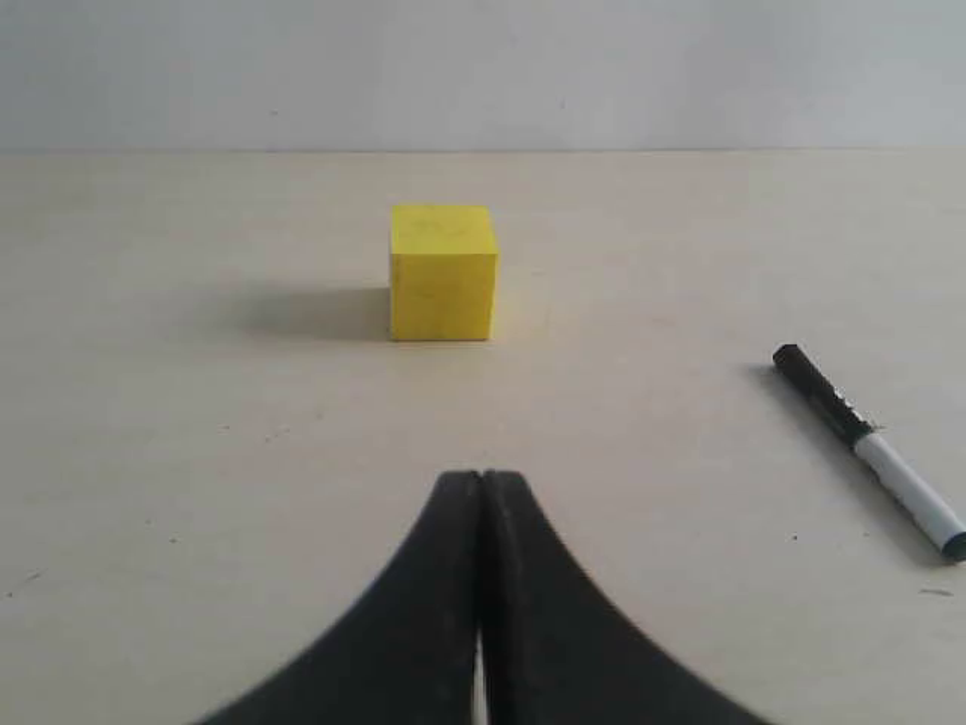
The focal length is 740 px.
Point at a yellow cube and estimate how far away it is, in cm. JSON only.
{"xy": [443, 271], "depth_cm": 41.0}
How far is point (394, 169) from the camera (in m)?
0.650
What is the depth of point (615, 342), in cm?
46.0
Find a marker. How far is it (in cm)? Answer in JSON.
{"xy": [870, 450], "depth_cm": 38.0}
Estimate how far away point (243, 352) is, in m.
0.428
